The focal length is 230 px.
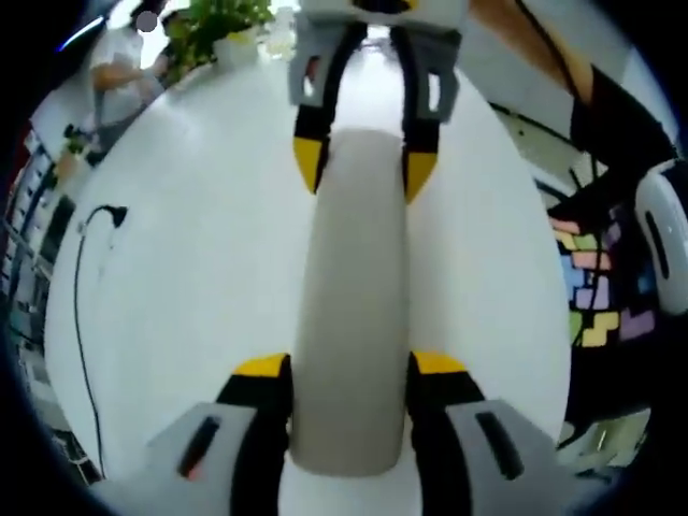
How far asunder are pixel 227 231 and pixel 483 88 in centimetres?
250.6

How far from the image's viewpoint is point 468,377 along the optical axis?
0.074 m

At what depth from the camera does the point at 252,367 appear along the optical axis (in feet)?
0.280

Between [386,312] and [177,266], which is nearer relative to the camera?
[386,312]

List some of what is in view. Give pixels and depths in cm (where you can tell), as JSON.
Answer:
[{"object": "cable", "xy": [76, 290]}, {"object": "long grey cutlery case", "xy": [355, 301], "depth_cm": 10.3}, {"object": "white table", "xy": [183, 280], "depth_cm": 17.0}, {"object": "colourful block-pattern panel", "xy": [597, 301]}]

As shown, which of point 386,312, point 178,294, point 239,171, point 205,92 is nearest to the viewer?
point 386,312

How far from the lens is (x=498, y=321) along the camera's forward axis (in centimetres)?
14.4

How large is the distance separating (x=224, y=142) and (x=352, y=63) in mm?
351

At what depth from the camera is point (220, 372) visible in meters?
0.135

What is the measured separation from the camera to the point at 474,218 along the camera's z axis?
0.184 metres

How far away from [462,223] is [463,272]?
48 millimetres

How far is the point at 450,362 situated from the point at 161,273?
0.260 m

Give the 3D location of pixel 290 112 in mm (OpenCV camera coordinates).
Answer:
(-90, -211, 276)

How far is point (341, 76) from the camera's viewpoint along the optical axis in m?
0.112

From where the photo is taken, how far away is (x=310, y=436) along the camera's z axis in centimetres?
7.6

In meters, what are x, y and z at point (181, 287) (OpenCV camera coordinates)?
(-0.161, 0.030, 0.166)

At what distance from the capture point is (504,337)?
0.139 meters
